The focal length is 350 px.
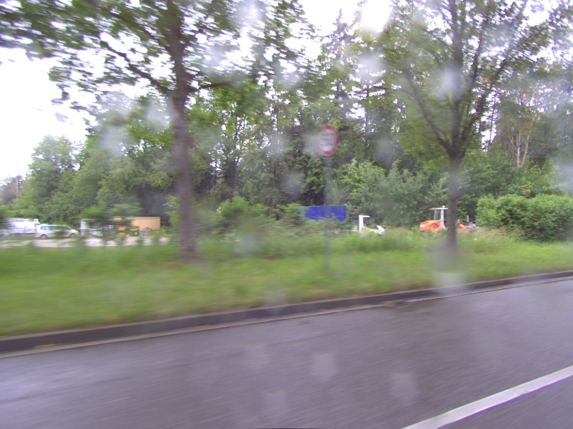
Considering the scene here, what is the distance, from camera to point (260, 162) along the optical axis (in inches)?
1617

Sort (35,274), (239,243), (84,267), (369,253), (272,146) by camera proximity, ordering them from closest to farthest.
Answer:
(35,274), (84,267), (239,243), (369,253), (272,146)

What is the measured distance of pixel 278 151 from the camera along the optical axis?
39.5 meters

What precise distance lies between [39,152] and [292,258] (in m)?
71.2

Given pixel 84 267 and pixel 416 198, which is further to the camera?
pixel 416 198

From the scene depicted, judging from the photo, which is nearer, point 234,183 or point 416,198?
point 416,198

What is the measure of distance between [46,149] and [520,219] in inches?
2836

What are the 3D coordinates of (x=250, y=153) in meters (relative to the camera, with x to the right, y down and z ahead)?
(-4.34, -6.96, 42.25)

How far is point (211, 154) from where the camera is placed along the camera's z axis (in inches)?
1913

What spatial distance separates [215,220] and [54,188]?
62.4 metres

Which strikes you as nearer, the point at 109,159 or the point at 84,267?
the point at 84,267

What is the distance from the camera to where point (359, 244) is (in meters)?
11.6

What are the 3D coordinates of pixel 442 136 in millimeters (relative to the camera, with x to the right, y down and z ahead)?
(5390, -2587, 12115)

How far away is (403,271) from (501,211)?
14778 mm

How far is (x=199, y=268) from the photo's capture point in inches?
277

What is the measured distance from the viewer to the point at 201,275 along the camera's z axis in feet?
21.8

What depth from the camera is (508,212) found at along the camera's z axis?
18977 mm

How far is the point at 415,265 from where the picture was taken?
8282mm

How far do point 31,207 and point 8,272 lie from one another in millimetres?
65941

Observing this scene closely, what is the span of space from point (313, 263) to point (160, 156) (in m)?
58.2

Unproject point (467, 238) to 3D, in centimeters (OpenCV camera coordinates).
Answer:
(653, 85, 1263)

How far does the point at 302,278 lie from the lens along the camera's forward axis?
642 cm

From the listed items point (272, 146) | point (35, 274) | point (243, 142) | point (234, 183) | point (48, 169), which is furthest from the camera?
point (48, 169)
